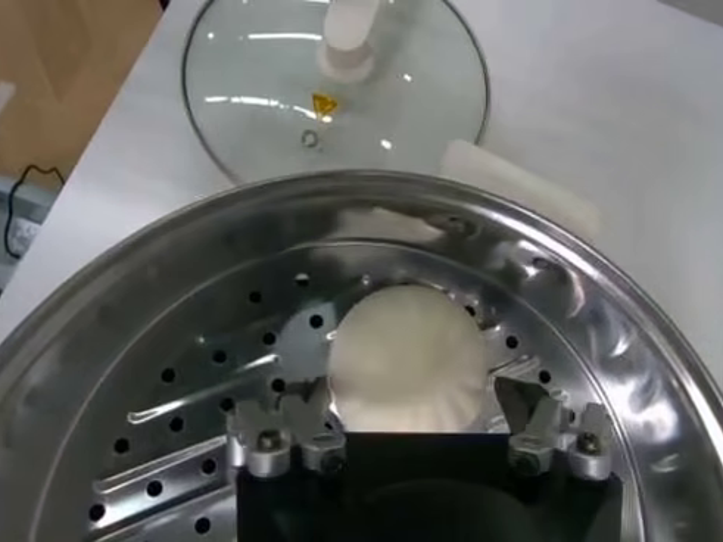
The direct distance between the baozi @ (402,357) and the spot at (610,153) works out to 15.2 inches.
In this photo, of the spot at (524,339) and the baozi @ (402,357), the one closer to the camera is the baozi @ (402,357).
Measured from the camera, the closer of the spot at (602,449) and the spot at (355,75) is the spot at (602,449).
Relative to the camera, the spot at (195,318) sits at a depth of 9.4 inches.
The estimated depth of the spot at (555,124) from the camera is 18.5 inches.
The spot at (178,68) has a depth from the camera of 17.8 inches.
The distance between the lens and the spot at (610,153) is 18.4 inches.
